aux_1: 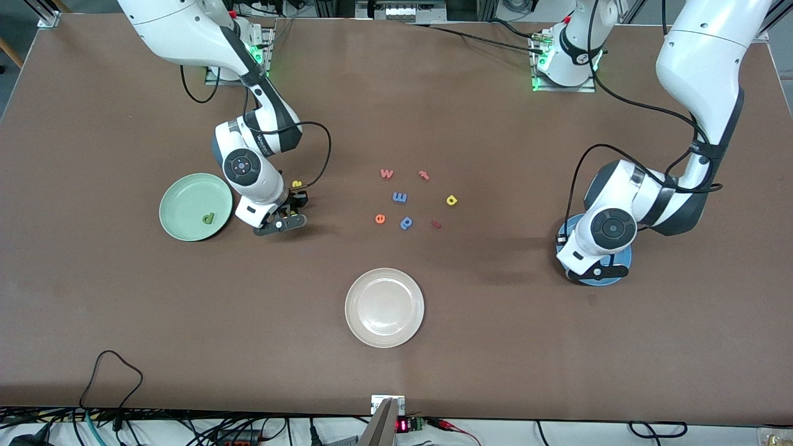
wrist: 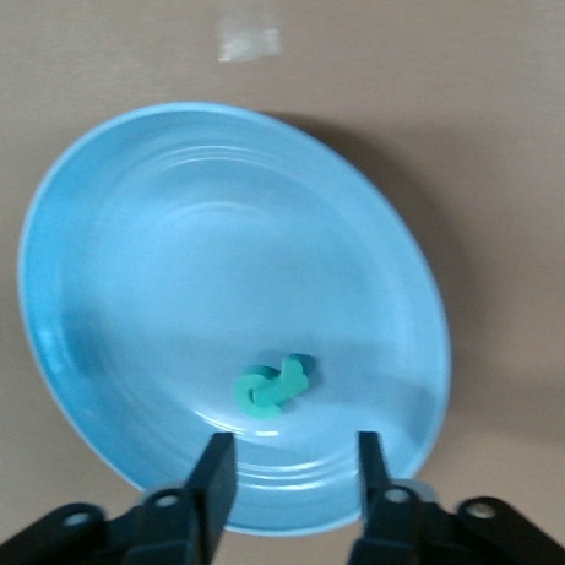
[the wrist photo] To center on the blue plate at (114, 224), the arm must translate left.
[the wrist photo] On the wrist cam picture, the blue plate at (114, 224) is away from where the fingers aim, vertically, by 8 centimetres up.
